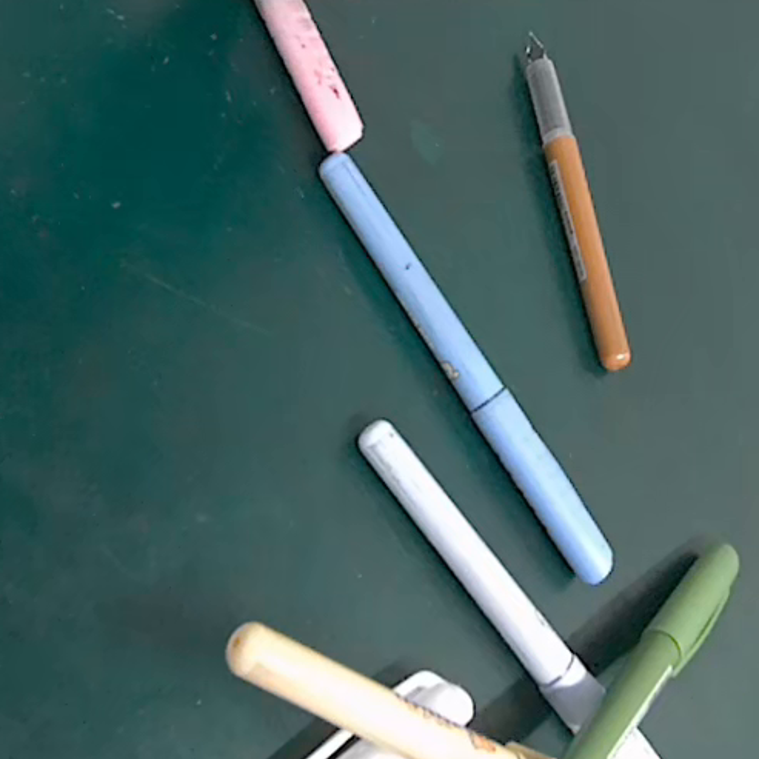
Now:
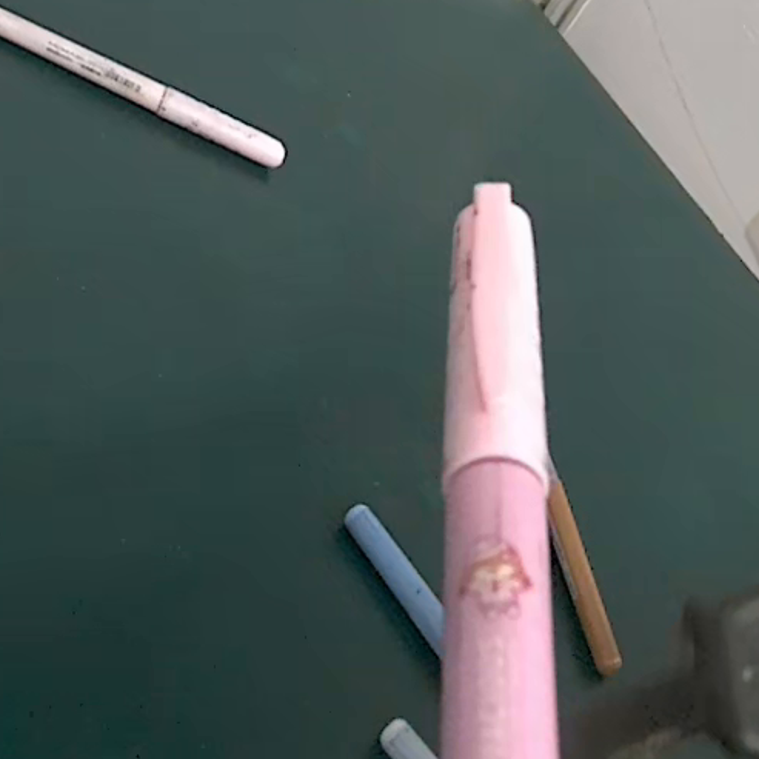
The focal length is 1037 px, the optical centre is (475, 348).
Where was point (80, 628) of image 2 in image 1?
out of view
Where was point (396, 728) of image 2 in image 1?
[379, 433]
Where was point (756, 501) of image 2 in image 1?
out of view
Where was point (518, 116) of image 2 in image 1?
out of view
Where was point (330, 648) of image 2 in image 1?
[298, 332]
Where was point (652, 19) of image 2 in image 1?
out of view
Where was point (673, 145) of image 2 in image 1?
out of view
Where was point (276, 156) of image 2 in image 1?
out of view
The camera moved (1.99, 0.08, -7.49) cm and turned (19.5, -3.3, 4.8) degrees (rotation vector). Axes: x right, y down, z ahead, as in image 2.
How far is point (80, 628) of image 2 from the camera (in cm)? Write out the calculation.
Same point in image 1: out of view, so can't triangulate
Depth ≈ 29.9 cm
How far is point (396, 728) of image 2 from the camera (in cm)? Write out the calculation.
Same point in image 1: (379, 433)
Lens distortion: small, but non-square pixels can throw off triangulation
Depth ≈ 32.6 cm
